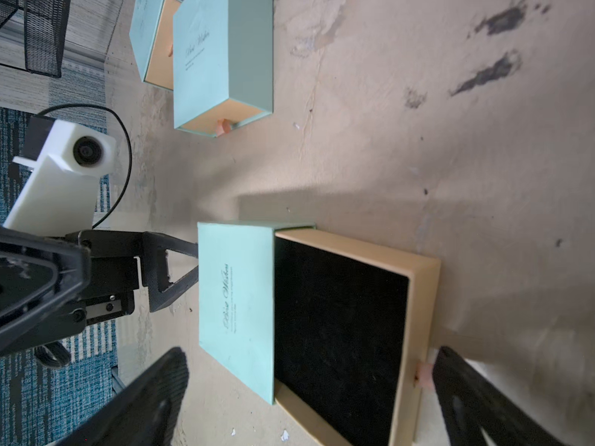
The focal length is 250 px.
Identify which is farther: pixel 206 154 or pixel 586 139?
pixel 206 154

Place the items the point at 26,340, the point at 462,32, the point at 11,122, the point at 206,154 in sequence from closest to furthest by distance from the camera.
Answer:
the point at 462,32, the point at 26,340, the point at 206,154, the point at 11,122

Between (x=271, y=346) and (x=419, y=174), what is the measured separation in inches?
4.46

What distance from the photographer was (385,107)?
0.417 ft

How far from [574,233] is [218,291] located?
180 mm

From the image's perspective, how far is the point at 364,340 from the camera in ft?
0.36

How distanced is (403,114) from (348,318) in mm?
95

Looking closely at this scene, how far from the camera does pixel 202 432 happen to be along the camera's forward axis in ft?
0.95

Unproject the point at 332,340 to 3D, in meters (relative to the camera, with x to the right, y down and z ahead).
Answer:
(0.017, 0.054, 0.124)

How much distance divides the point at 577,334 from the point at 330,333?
91mm

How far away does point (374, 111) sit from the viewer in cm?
13.2

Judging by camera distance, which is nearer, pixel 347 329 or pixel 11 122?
pixel 347 329

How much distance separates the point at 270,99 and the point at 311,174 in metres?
0.07

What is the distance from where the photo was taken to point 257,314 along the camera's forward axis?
0.15m

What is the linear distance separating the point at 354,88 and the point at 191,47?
0.465 ft

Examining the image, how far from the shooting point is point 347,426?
118mm

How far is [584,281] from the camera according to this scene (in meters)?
0.08

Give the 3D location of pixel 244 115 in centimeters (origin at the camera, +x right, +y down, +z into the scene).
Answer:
(-4.1, -7.8, 19.8)

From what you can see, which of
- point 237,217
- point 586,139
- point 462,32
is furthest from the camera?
point 237,217

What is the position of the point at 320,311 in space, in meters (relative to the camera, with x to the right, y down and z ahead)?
(0.012, 0.042, 0.130)

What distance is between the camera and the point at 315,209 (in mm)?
163

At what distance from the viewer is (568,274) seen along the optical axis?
3.24 inches

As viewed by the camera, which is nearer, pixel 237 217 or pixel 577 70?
pixel 577 70
